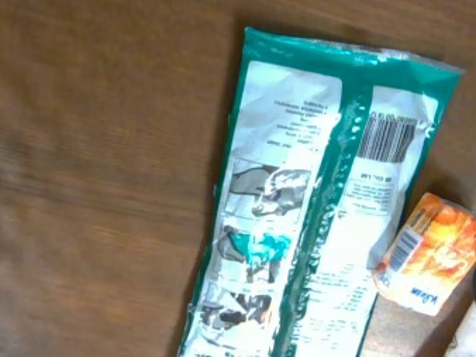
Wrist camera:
If each object's y is its pixel distance from the top edge of the image, which is farther from zero, the barcode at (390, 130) or the orange packet at (427, 261)?
(a) the orange packet
(b) the barcode
Answer:
a
Seen through the back of a slide of this image, which side holds the barcode, right or left?
(a) left
(b) right
Answer:
a
Which way, right or left, should the green-and-white plastic packet at (340, 105) be pushed, as seen from the camera, to bring it to the middle of the picture?
(a) right
(b) left
Answer:
b
Which sideways nudge to the orange packet at (427, 261) is the risky one with the green-and-white plastic packet at (340, 105) nearby, left or right from the camera's view?
(a) left
(b) right
Answer:
a
Suppose the barcode was the goal and the gripper had been traveling to the right as the camera sees it. Has it overshot or stopped short?
(a) stopped short
(b) overshot
Answer:
a
Left or right: which direction should I push the orange packet at (427, 261) to widen its gap from the photo's centre line?
(a) right
(b) left
Answer:
a
